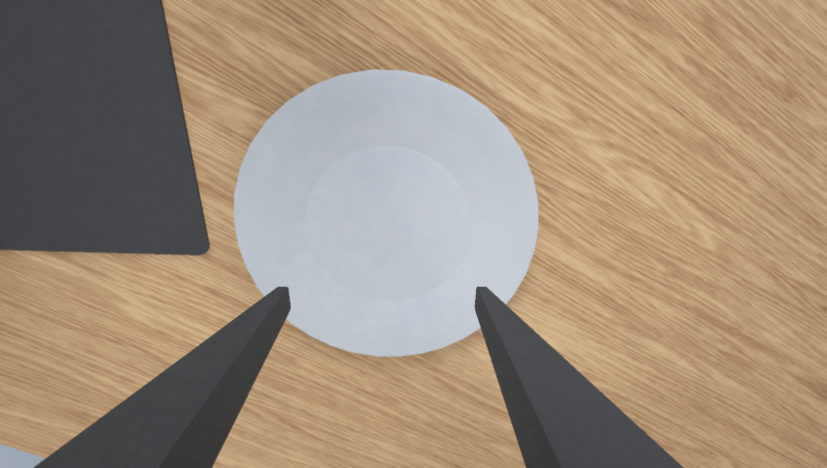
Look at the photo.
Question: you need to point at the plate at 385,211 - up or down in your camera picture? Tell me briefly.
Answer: Up in the wrist-cam view.

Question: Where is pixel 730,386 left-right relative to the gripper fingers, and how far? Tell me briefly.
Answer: Approximately 0.335 meters to the right.

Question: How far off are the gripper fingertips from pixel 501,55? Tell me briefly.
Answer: Close to 0.180 meters.

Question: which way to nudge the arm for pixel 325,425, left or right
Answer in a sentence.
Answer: The answer is left.

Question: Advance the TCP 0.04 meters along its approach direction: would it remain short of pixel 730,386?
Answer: yep

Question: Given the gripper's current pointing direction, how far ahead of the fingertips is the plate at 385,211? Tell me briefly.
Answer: 0.106 meters ahead.

